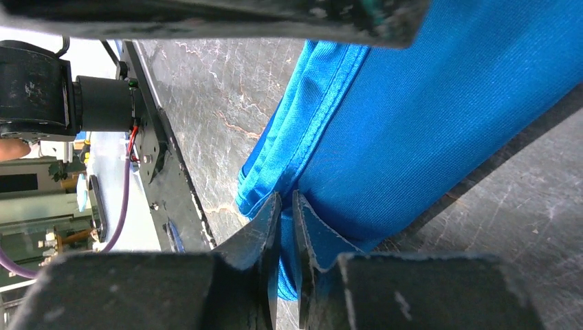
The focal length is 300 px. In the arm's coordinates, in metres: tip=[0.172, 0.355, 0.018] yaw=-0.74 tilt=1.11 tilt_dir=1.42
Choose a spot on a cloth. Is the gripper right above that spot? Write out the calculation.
Cloth: at (391, 119)
Where the gripper would land: (286, 199)
Offset right in the picture ≈ 0.056 m
Offset up in the picture ≈ 0.035 m
Picture right, in the arm's axes = (cos(yaw), sin(yaw)) = (cos(-0.74), sin(-0.74)) = (0.738, -0.674)
Picture up, in the arm's axes = (-sin(yaw), cos(yaw)) = (0.674, 0.738)
Move = offset right × picture right + offset up × picture up = 0.056 × (0.738, -0.674) + 0.035 × (0.674, 0.738) = (0.065, -0.012) m
Goal = tip + move = (0.172, 0.355) + (0.065, -0.012) = (0.237, 0.343) m
Length of the move = √(0.065² + (-0.012)²) = 0.066 m
Lined up (within 0.02 m)? 0.066 ≥ 0.02, so no
